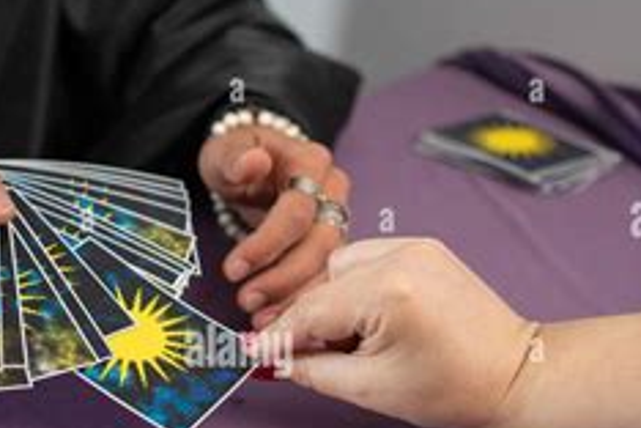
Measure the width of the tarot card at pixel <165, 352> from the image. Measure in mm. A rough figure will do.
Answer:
62
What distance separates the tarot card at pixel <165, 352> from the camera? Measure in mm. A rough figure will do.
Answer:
935
